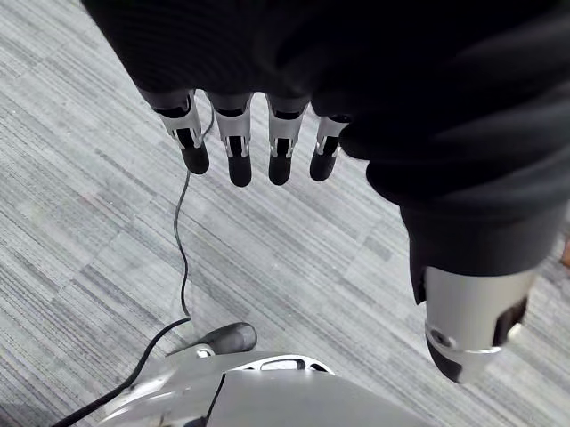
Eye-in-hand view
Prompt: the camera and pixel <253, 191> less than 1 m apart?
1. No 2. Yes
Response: 2.

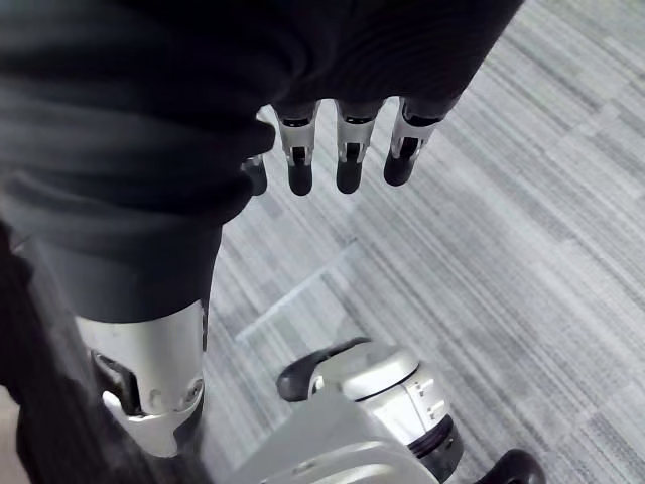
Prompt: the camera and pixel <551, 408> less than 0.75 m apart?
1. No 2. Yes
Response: 2.

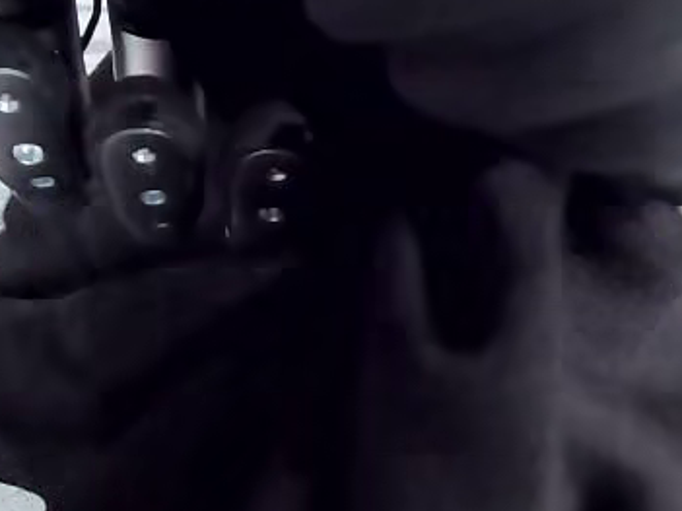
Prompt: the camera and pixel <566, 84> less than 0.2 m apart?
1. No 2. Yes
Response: 2.

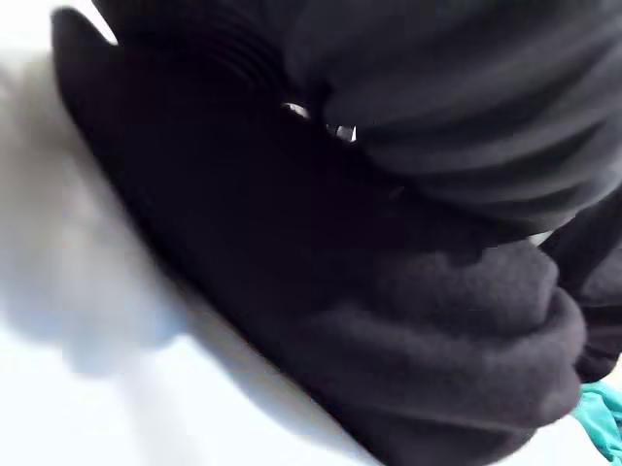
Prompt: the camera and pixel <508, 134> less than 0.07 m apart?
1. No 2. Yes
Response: 2.

